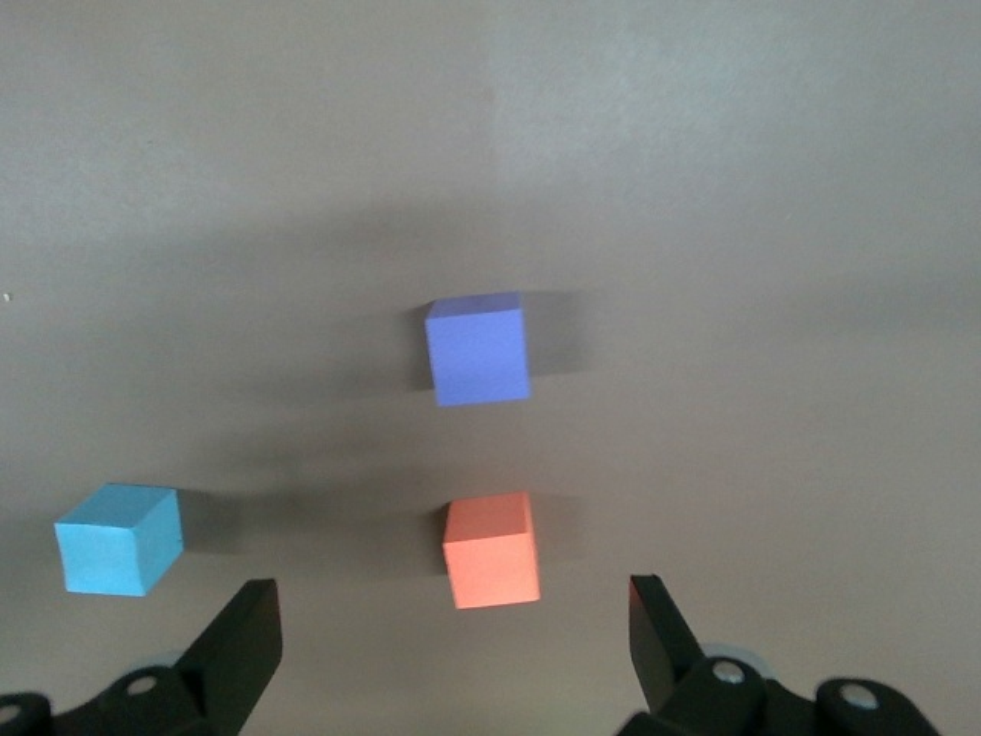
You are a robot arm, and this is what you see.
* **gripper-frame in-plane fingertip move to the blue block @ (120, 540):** left: 26.4 centimeters, then down: 9.7 centimeters
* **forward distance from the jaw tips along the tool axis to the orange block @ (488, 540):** 25.5 centimeters
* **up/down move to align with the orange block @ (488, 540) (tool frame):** down: 9.3 centimeters
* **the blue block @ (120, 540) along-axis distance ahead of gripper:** 26.5 centimeters
